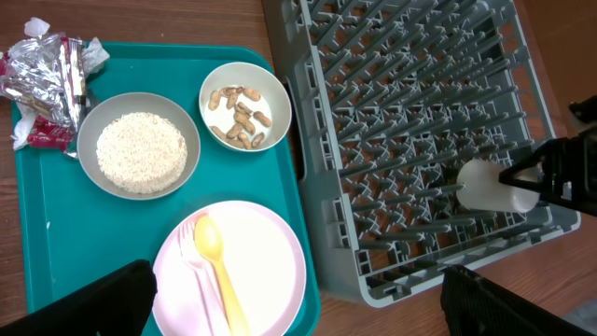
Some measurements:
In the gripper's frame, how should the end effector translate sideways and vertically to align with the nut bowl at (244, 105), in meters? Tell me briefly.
Shift 0.076 m left and 0.035 m down.
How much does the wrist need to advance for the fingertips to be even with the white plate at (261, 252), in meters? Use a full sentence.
Depth-wise, along the approach, the white plate at (261, 252) lies in front of the fingers by 0.234 m.
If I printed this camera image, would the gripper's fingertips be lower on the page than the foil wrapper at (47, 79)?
Yes.
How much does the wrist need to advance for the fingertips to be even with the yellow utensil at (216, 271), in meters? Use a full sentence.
Depth-wise, along the approach, the yellow utensil at (216, 271) lies in front of the fingers by 0.203 m.
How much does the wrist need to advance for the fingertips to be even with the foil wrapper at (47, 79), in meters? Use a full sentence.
Depth-wise, along the approach, the foil wrapper at (47, 79) lies in front of the fingers by 0.231 m.
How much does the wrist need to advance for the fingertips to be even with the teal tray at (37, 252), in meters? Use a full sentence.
Depth-wise, along the approach, the teal tray at (37, 252) lies in front of the fingers by 0.164 m.
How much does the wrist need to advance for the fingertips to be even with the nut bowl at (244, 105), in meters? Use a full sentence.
Depth-wise, along the approach, the nut bowl at (244, 105) lies in front of the fingers by 0.347 m.
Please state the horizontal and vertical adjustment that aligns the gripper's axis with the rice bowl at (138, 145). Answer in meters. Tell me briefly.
Go 0.190 m left and 0.059 m down.
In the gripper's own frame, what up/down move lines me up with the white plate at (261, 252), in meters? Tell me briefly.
Go 0.198 m down.
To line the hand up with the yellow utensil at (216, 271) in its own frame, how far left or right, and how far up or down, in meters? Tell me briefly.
Go 0.100 m left and 0.200 m down.
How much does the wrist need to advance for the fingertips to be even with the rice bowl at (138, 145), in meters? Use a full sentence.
Depth-wise, along the approach, the rice bowl at (138, 145) lies in front of the fingers by 0.261 m.
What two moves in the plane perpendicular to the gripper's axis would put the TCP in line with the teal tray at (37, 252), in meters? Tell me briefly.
Go 0.264 m left and 0.137 m down.
